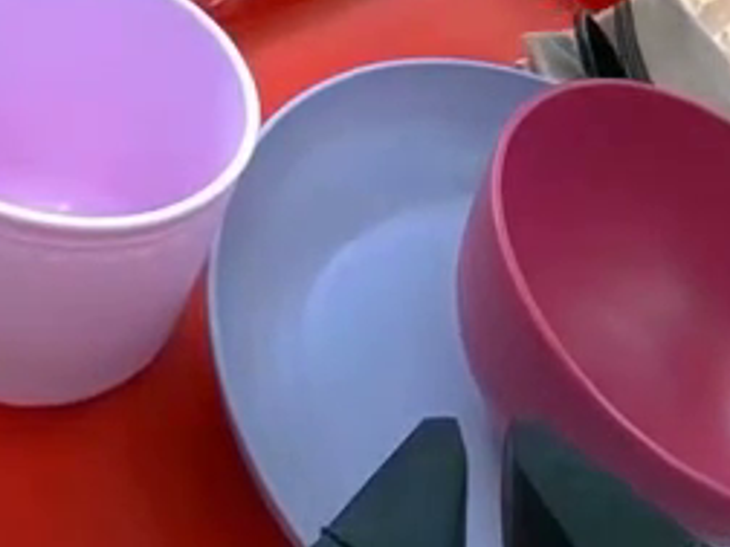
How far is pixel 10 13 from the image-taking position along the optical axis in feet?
0.78

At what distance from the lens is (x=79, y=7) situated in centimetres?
24.2

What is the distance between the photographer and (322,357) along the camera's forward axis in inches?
11.93

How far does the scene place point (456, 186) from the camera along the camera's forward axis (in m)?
0.36

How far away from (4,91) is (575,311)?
7.48 inches

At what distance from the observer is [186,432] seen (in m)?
0.27

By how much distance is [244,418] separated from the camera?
250 mm

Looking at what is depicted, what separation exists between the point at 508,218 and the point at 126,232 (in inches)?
5.33

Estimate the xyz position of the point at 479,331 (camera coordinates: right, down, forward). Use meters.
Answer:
(0.032, 0.016, 0.257)

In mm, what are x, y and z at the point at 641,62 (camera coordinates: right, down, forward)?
(136, -103, 457)

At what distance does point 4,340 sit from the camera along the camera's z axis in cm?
22.1

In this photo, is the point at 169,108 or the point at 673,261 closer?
the point at 169,108

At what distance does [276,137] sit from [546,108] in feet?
0.29

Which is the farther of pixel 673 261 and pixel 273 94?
pixel 273 94

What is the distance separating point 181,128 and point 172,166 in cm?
1.2

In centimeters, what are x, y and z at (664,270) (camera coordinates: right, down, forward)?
(10.6, -0.1, 32.8)

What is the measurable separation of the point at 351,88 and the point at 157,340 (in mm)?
126

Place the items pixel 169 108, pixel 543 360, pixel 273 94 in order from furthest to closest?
pixel 273 94
pixel 169 108
pixel 543 360

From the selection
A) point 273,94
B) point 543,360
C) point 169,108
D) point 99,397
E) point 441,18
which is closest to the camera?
point 543,360

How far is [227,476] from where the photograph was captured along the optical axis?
27.0 cm

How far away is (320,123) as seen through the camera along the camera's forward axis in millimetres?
326

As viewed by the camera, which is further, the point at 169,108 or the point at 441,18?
the point at 441,18

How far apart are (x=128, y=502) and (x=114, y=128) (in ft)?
0.33
